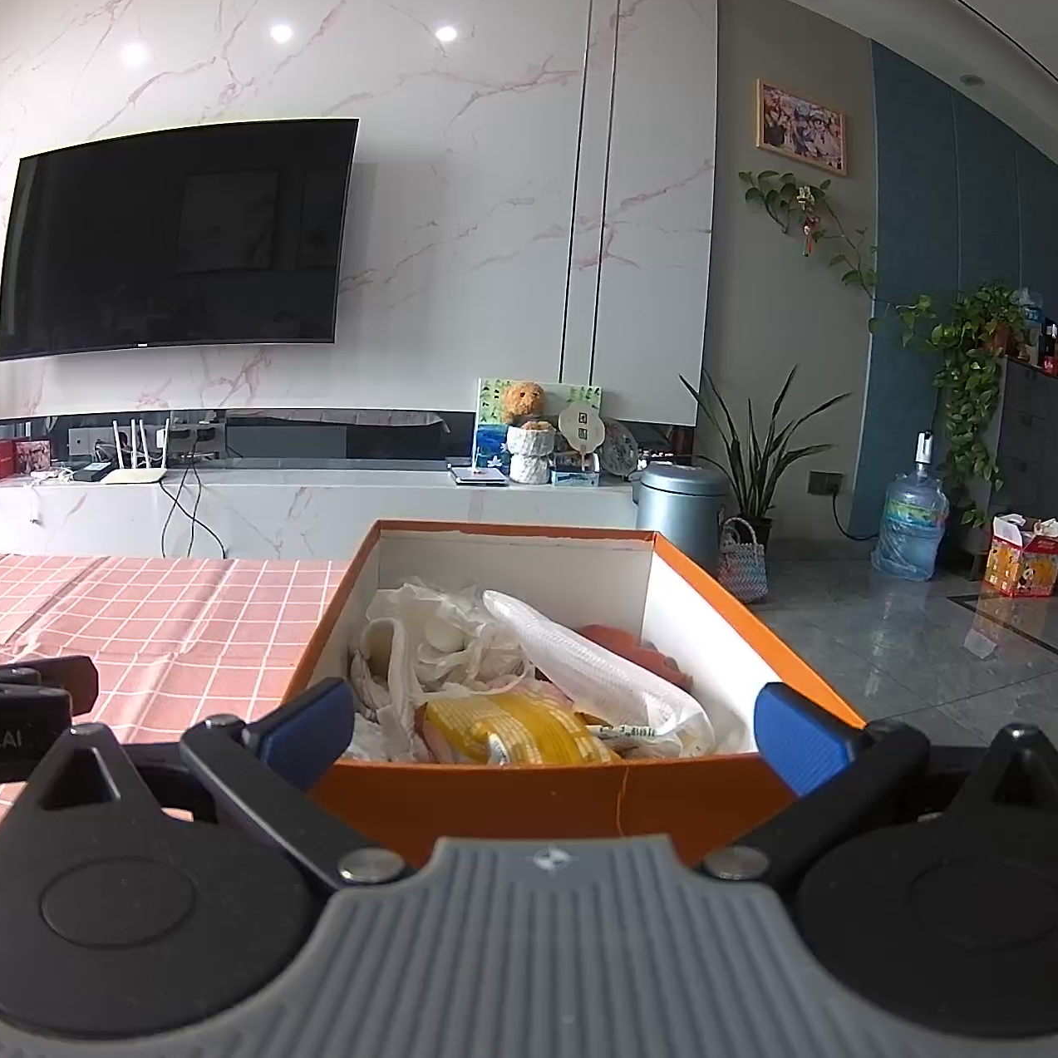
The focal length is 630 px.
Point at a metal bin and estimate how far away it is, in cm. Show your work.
Location: (682, 509)
Endpoints: (636, 511), (719, 522)
Span in pixels = sqrt((719 - 636)^2 + (522 - 511)^2) = 84 px
Real span: about 22.7 cm
Distance from the camera = focal length * real span / span in pixels = 630 * 22.7 / 84 = 170.2 cm
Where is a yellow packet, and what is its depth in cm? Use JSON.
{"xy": [516, 725], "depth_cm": 24.3}
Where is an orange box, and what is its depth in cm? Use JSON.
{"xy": [533, 796], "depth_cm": 17.5}
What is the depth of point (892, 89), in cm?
187.7
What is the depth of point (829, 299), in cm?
206.9
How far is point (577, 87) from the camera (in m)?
1.647
